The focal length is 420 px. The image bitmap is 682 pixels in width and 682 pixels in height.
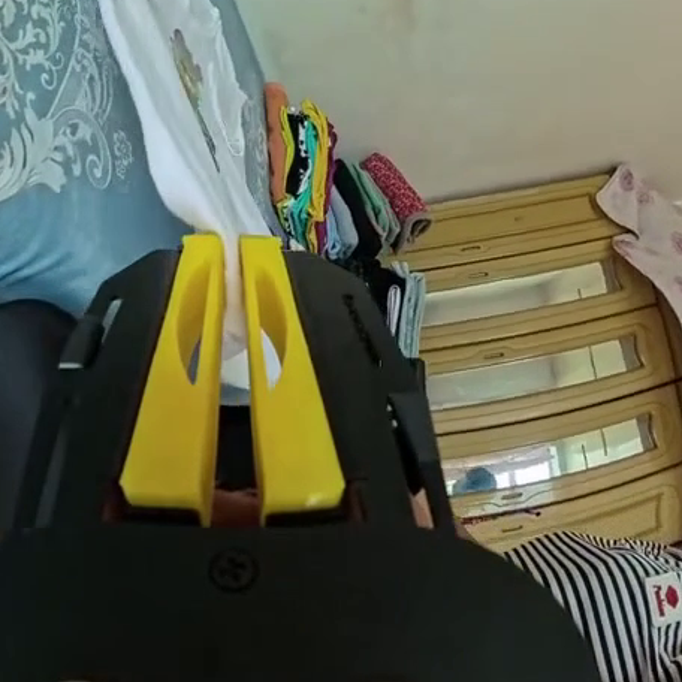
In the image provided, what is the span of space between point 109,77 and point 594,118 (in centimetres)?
268.0

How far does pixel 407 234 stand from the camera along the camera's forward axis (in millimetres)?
2048

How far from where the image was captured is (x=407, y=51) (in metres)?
1.562

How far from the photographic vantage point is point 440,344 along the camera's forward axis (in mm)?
2563

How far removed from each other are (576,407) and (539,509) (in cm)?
61.2

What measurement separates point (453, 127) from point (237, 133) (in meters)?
1.514

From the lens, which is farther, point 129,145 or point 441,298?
point 441,298

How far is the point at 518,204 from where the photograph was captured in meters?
2.667

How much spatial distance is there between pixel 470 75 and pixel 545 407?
184.5cm

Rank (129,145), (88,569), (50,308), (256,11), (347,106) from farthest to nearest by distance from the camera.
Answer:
(347,106)
(256,11)
(129,145)
(50,308)
(88,569)

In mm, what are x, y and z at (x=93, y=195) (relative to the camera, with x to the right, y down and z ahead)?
(-279, -161, 400)

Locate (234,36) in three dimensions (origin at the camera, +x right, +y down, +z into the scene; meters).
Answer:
(-0.307, -0.989, 1.105)

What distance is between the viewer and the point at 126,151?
0.479 metres

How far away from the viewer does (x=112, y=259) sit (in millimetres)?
435

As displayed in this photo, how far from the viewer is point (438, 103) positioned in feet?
6.252

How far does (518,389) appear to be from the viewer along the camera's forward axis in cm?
248.5

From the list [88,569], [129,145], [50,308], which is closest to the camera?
[88,569]

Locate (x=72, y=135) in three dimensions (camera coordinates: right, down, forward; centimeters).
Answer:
(-29.6, -22.6, 36.5)

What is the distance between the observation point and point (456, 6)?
1.355 meters

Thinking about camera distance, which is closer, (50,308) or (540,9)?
(50,308)

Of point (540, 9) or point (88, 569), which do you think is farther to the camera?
point (540, 9)

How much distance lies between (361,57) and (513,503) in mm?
2441

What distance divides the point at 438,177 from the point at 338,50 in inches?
48.10
